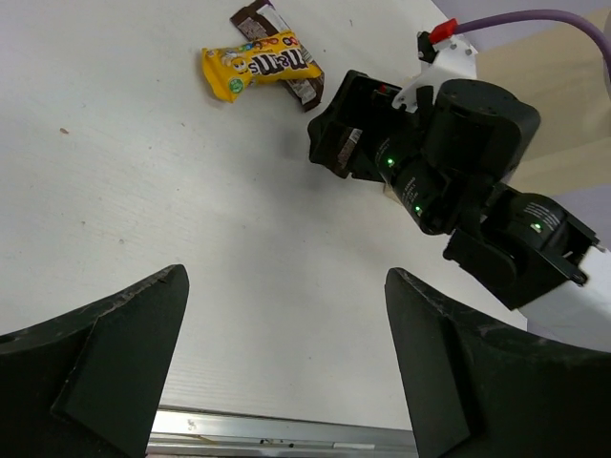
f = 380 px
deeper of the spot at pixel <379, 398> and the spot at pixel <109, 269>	spot at pixel <379, 398>
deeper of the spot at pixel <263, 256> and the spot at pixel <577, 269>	spot at pixel <263, 256>
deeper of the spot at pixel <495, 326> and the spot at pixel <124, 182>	spot at pixel <124, 182>
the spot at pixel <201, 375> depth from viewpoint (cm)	37.0
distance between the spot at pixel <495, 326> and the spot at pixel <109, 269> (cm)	32.6
